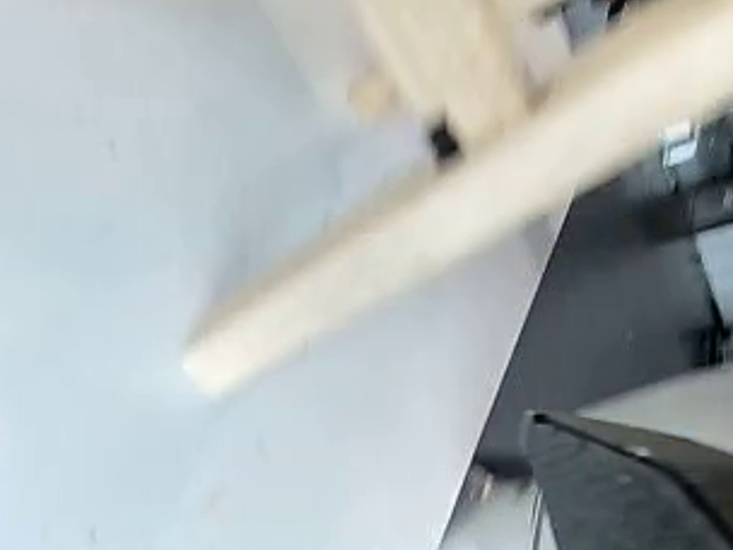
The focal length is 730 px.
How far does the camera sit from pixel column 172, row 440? I'd say 0.215 meters.
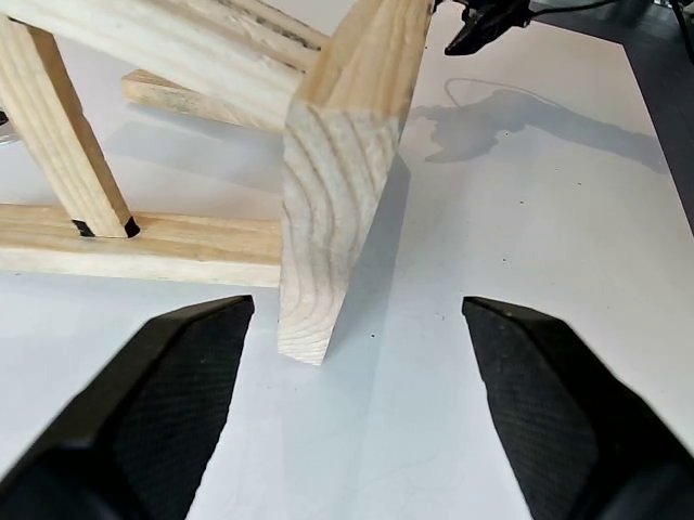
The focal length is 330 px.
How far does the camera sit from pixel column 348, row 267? I'd say 0.100 meters.
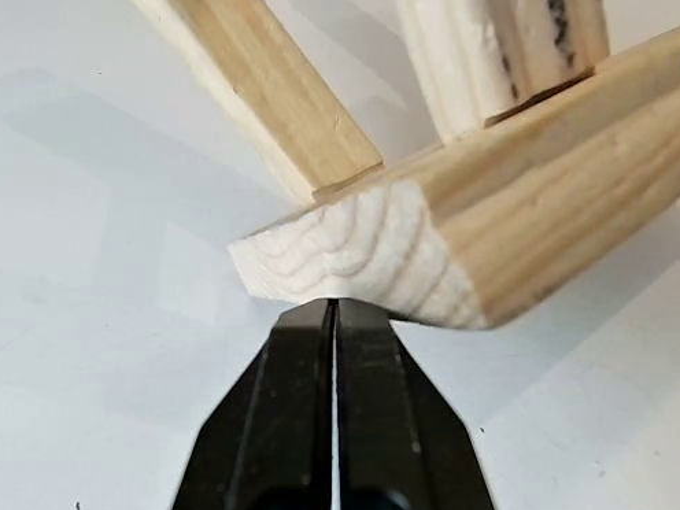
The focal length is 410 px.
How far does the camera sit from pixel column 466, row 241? I'd say 0.075 meters.
